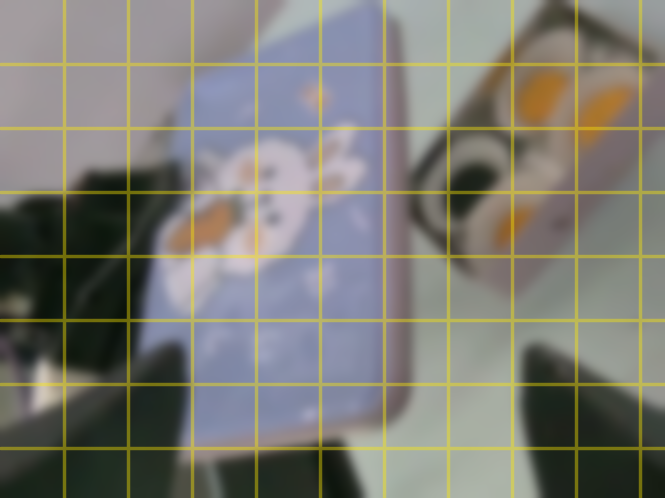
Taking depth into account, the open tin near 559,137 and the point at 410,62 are 0.211 metres apart.
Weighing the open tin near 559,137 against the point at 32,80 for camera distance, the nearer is the open tin near 559,137.
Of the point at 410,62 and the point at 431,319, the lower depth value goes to the point at 431,319.
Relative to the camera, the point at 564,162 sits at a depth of 0.476 metres.
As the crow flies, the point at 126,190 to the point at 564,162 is 0.293 metres.
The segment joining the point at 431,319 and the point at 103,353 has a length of 0.274 metres.
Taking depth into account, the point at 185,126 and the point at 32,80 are 0.616 metres apart.
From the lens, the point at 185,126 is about 0.333 metres away.
